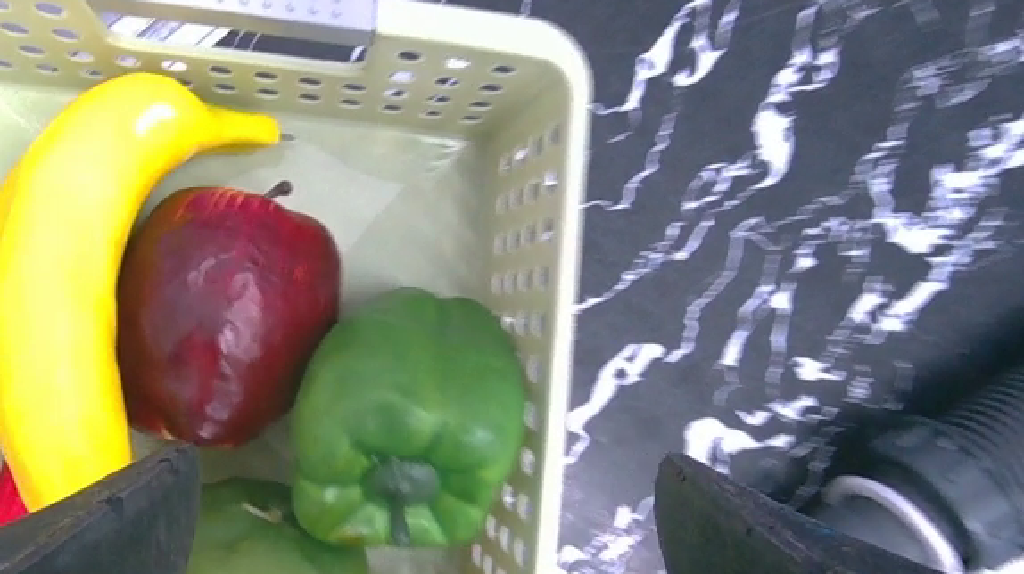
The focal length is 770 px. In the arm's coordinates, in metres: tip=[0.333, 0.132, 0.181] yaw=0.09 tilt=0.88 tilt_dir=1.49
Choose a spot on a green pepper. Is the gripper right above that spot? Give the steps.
Green pepper: at (409, 396)
Going straight down, the gripper lands at: (378, 435)
Gap right in the picture ≈ 0.008 m
Gap up in the picture ≈ 0.011 m
Picture right, in the arm's axes = (cos(yaw), sin(yaw)) = (cos(0.09), sin(0.09)) = (0.996, 0.090)
Picture up, in the arm's axes = (-sin(yaw), cos(yaw)) = (-0.090, 0.996)
Move = gap right * picture right + gap up * picture up = 0.008 * (0.996, 0.090) + 0.011 * (-0.090, 0.996) = (0.007, 0.012) m
Goal = tip + move = (0.333, 0.132) + (0.007, 0.012) = (0.340, 0.144) m
Length of the move = sqrt(0.007^2 + 0.012^2) = 0.014 m
Lined up (within 0.02 m)? 0.014 < 0.02, so yes
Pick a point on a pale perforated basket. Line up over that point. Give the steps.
Pale perforated basket: at (430, 159)
Going straight down, the gripper lands at: (378, 435)
Gap right in the picture ≈ 0.031 m
Gap up in the picture ≈ 0.102 m
Picture right, in the arm's axes = (cos(yaw), sin(yaw)) = (cos(0.09), sin(0.09)) = (0.996, 0.090)
Picture up, in the arm's axes = (-sin(yaw), cos(yaw)) = (-0.090, 0.996)
Move = gap right * picture right + gap up * picture up = 0.031 * (0.996, 0.090) + 0.102 * (-0.090, 0.996) = (0.022, 0.104) m
Goal = tip + move = (0.333, 0.132) + (0.022, 0.104) = (0.355, 0.236) m
Length of the move = sqrt(0.022^2 + 0.104^2) = 0.106 m
Lined up before the move (within 0.02 m)? 0.106 >= 0.02, so no
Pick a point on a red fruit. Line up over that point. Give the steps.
Red fruit: at (231, 261)
Going straight down, the gripper lands at: (378, 435)
Gap right in the picture ≈ -0.042 m
Gap up in the picture ≈ 0.052 m
Picture right, in the arm's axes = (cos(yaw), sin(yaw)) = (cos(0.09), sin(0.09)) = (0.996, 0.090)
Picture up, in the arm's axes = (-sin(yaw), cos(yaw)) = (-0.090, 0.996)
Move = gap right * picture right + gap up * picture up = -0.042 * (0.996, 0.090) + 0.052 * (-0.090, 0.996) = (-0.047, 0.048) m
Goal = tip + move = (0.333, 0.132) + (-0.047, 0.048) = (0.286, 0.180) m
Length of the move = sqrt((-0.047)^2 + 0.048^2) = 0.067 m
Lined up before the move (within 0.02 m)? 0.067 >= 0.02, so no
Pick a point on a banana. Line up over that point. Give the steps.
Banana: at (136, 123)
Going straight down, the gripper lands at: (378, 435)
Gap right in the picture ≈ -0.071 m
Gap up in the picture ≈ 0.094 m
Picture right, in the arm's axes = (cos(yaw), sin(yaw)) = (cos(0.09), sin(0.09)) = (0.996, 0.090)
Picture up, in the arm's axes = (-sin(yaw), cos(yaw)) = (-0.090, 0.996)
Move = gap right * picture right + gap up * picture up = -0.071 * (0.996, 0.090) + 0.094 * (-0.090, 0.996) = (-0.079, 0.087) m
Goal = tip + move = (0.333, 0.132) + (-0.079, 0.087) = (0.254, 0.219) m
Length of the move = sqrt((-0.079)^2 + 0.087^2) = 0.118 m
Lined up before the move (within 0.02 m)? 0.118 >= 0.02, so no
